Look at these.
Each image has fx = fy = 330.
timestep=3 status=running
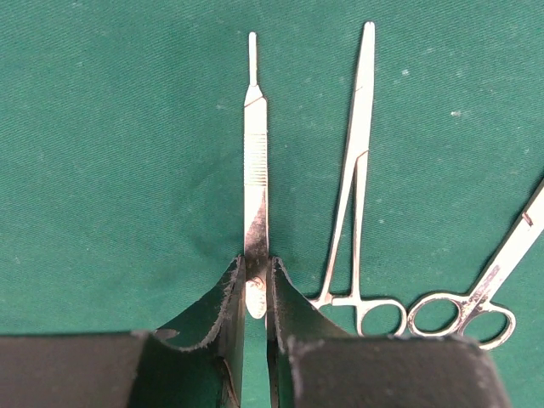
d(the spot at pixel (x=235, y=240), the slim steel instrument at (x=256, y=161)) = 0.036 m
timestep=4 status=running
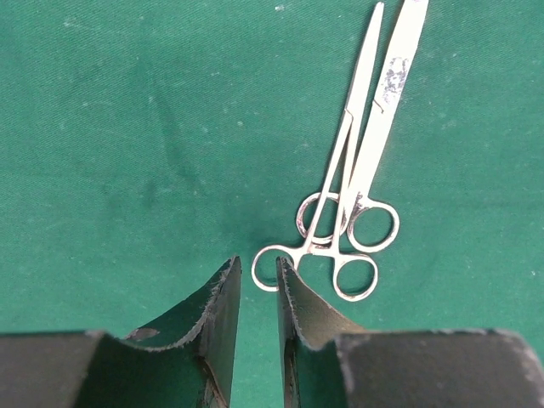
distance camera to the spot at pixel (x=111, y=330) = 0.192 m
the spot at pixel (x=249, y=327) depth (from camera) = 0.193 m
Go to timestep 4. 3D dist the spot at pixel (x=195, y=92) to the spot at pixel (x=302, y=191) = 0.066 m
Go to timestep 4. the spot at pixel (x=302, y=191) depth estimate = 0.160 m
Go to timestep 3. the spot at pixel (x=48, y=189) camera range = 0.133 m
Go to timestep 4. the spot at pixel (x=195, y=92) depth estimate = 0.142 m
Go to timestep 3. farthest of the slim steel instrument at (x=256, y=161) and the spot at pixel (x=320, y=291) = the spot at pixel (x=320, y=291)
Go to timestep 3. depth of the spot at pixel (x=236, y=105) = 0.119 m
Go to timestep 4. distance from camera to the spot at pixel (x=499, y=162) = 0.156 m
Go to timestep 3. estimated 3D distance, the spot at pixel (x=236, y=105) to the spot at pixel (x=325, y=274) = 0.081 m
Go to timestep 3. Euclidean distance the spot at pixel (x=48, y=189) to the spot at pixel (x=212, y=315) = 0.096 m
